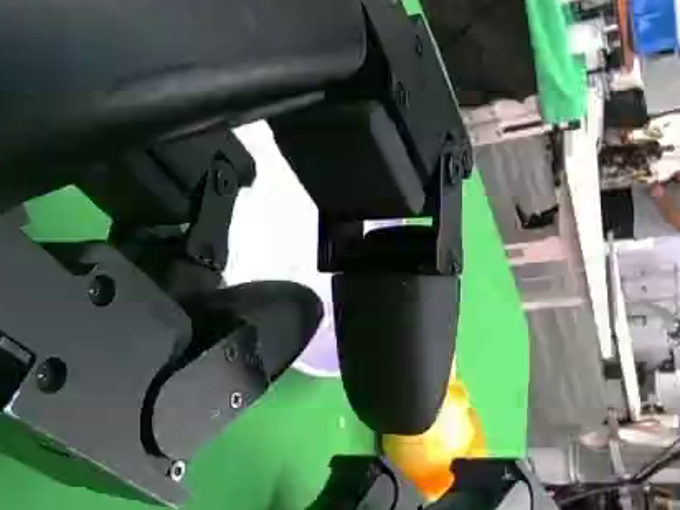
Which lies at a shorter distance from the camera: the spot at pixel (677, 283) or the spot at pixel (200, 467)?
spot at pixel (200, 467)
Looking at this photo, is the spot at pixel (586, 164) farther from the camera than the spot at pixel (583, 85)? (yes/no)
Yes
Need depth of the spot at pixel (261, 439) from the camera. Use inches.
10.4
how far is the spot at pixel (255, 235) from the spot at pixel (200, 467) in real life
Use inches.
3.7
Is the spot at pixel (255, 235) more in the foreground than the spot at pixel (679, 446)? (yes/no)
Yes
